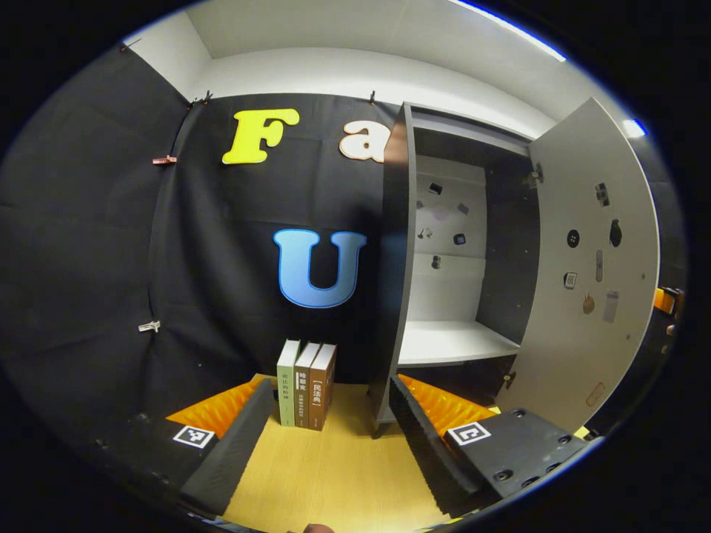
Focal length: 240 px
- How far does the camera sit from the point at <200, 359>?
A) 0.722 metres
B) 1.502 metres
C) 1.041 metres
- A) 0.722 metres
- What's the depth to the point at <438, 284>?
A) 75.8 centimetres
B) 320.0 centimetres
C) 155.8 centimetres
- A) 75.8 centimetres
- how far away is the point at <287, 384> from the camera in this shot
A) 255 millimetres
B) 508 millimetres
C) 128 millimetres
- B) 508 millimetres
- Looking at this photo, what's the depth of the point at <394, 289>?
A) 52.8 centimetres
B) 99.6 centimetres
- A) 52.8 centimetres
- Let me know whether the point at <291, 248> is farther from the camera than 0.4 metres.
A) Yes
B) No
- A) Yes
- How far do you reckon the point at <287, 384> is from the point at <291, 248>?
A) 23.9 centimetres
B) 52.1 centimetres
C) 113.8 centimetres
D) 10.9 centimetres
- B) 52.1 centimetres
